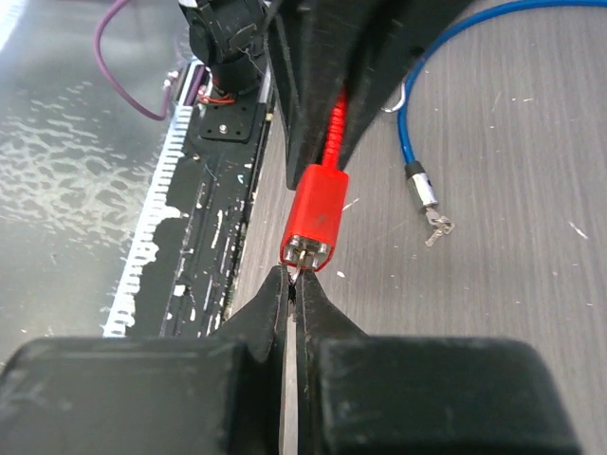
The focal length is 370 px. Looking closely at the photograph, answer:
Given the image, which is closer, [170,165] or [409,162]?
[409,162]

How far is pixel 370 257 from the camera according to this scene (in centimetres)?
42.2

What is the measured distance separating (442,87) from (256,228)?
12.52 inches

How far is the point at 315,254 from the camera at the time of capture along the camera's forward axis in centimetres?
13.6

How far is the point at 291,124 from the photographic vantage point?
0.585 feet

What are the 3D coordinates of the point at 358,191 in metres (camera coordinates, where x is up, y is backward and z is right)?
(0.050, -0.455, 0.073)

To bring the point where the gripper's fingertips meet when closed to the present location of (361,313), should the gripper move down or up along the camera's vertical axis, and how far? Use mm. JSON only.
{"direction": "down", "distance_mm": 69}

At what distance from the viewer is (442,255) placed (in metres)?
0.415

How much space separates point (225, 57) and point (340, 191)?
1.192 ft

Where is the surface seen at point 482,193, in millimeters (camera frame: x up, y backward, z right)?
(45, -440, 218)

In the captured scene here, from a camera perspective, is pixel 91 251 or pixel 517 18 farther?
pixel 517 18

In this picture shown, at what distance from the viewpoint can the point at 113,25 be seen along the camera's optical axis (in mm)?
609

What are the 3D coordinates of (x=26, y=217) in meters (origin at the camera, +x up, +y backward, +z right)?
(0.019, -0.479, -0.354)

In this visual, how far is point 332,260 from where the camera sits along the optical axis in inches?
16.73

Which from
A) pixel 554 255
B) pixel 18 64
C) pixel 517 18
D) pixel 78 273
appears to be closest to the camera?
pixel 554 255

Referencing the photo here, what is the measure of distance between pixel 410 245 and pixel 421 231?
0.071 feet

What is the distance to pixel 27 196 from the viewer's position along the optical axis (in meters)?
0.491

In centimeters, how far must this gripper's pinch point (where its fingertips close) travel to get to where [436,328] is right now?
29.1

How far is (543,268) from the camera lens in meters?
0.400

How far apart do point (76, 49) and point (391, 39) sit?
64.5 centimetres

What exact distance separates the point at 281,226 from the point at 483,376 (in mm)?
417

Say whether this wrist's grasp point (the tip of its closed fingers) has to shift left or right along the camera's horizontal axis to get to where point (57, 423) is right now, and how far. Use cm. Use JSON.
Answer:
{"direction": "left", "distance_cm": 1.7}

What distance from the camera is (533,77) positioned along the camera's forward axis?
19.60 inches

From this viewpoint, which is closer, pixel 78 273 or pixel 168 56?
pixel 78 273

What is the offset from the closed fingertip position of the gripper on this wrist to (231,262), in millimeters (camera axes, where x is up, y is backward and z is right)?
(-18, -286, -75)

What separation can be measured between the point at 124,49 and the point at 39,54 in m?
0.144

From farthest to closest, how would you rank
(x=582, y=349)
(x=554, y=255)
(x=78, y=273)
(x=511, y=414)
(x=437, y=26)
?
(x=78, y=273), (x=554, y=255), (x=582, y=349), (x=437, y=26), (x=511, y=414)
